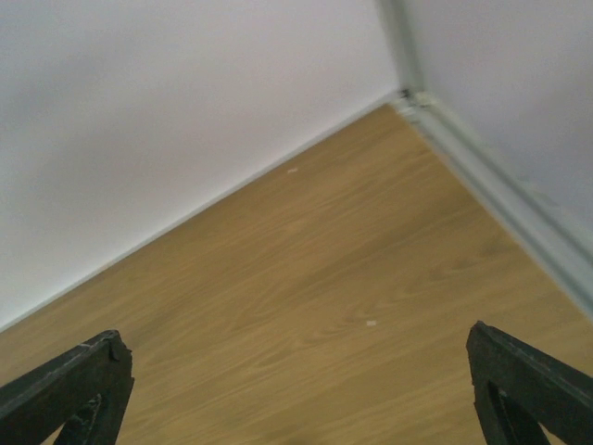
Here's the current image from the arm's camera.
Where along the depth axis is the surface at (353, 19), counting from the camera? 48.6 cm
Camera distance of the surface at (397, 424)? 30.0 cm
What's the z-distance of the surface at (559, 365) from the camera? 7.0 cm
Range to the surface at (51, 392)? 7.1 cm
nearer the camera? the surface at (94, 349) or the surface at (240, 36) the surface at (94, 349)
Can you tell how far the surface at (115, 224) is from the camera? 62.0 cm
